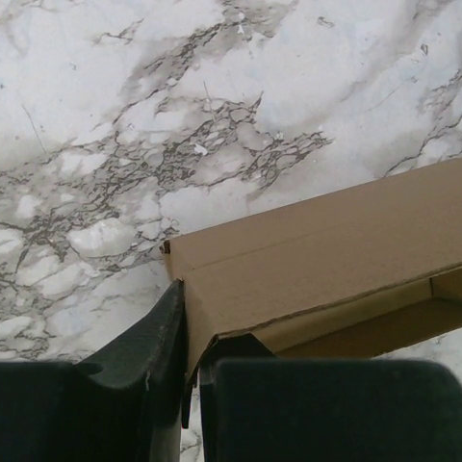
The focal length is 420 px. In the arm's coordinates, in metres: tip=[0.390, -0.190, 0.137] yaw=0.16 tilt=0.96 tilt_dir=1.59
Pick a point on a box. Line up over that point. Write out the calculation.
Box: pixel (347, 273)
Where the gripper would land: (165, 278)
Gap right in the image ≈ 0.038 m
Gap up in the image ≈ 0.006 m
Image right, in the arm's axes = (cos(yaw), sin(yaw)) = (cos(0.16), sin(0.16)) = (0.987, 0.159)
Image up, in the arm's axes = (-sin(yaw), cos(yaw)) = (-0.159, 0.987)
Move = gap right · image right + gap up · image up = 0.038 · (0.987, 0.159) + 0.006 · (-0.159, 0.987) = (0.037, 0.012) m
Target = tip + move = (0.390, -0.190) + (0.037, 0.012) = (0.427, -0.178) m
Length of the move = √(0.037² + 0.012²) = 0.039 m
Already lined up (within 0.02 m)? 0.039 ≥ 0.02, so no
